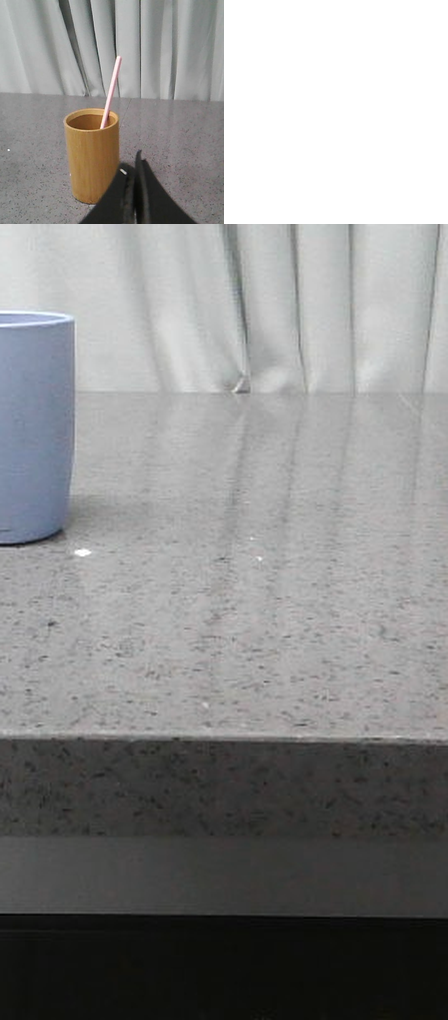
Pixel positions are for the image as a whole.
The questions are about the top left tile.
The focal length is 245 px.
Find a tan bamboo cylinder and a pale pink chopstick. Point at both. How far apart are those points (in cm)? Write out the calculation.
Tan bamboo cylinder: at (91, 155), depth: about 34.7 cm
Pale pink chopstick: at (111, 91), depth: about 37.5 cm
Offset in the image plane: about 9.5 cm
Depth offset = 37.5 - 34.7 = 2.8 cm
Total distance = sqrt(offset in the image plane^2 + depth offset^2) = sqrt(9.5^2 + 2.8^2) = 9.9 cm
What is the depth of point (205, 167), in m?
0.468
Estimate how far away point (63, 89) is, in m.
0.851
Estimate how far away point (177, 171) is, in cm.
45.7
